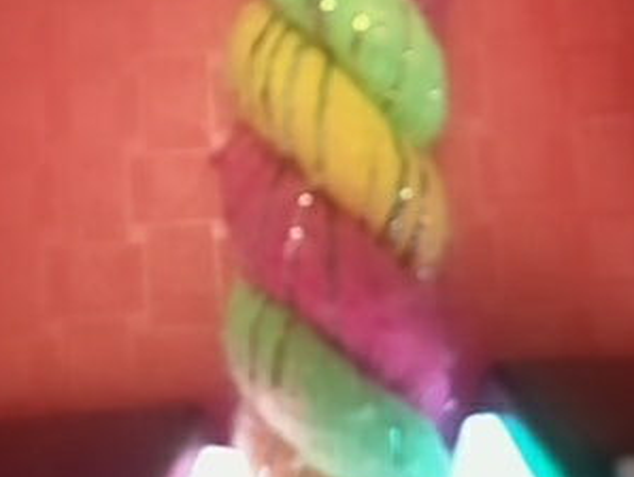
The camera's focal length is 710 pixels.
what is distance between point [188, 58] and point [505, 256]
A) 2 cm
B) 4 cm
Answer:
B) 4 cm
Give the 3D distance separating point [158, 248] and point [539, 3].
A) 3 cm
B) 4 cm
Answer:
B) 4 cm
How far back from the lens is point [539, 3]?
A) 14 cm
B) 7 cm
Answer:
B) 7 cm
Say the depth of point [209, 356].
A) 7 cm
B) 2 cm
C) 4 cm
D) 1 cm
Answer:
A) 7 cm
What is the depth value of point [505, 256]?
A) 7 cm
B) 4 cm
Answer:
A) 7 cm
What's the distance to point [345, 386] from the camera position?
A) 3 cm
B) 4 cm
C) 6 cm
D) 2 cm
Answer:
C) 6 cm
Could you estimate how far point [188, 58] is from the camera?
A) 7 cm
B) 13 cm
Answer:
A) 7 cm
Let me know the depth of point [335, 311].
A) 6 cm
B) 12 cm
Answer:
A) 6 cm
